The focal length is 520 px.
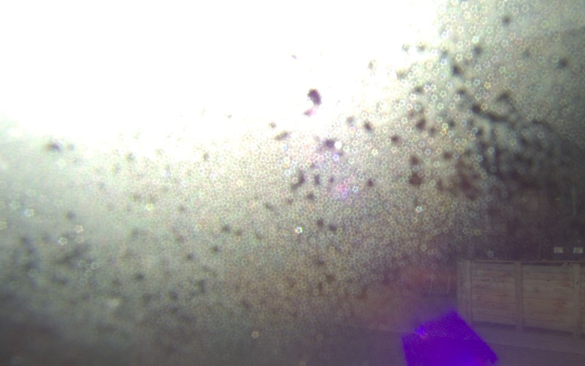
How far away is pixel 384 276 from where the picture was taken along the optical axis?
14.3 metres

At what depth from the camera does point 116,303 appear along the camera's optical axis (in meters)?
10.9

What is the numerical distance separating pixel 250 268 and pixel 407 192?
43.7 ft

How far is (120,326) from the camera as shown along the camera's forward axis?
27.5ft

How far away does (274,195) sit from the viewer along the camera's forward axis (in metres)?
12.6

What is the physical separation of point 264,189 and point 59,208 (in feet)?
22.4

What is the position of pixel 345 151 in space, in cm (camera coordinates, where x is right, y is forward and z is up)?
(213, 2059, 119)

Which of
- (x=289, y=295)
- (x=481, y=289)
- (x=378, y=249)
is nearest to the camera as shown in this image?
(x=481, y=289)

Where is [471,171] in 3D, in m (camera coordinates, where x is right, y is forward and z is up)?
(7.68, 21.47, 0.53)

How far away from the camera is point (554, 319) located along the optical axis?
665 centimetres

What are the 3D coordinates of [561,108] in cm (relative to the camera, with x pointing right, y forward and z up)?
(736, 1346, 200)

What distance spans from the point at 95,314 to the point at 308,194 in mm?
18587

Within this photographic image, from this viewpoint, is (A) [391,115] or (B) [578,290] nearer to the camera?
(B) [578,290]

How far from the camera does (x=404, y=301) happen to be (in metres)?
10.7

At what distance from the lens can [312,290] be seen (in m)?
11.7

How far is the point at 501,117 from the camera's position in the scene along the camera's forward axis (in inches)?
583

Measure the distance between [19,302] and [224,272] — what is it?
445 cm

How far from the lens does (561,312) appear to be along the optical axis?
6.59m

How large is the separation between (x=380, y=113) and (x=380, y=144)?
18.0 feet

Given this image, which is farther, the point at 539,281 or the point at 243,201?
the point at 243,201

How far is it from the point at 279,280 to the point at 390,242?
3.96 m

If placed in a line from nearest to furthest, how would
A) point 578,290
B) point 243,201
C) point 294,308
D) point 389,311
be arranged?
point 578,290 → point 389,311 → point 294,308 → point 243,201

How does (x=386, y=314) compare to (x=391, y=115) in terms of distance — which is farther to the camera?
(x=391, y=115)
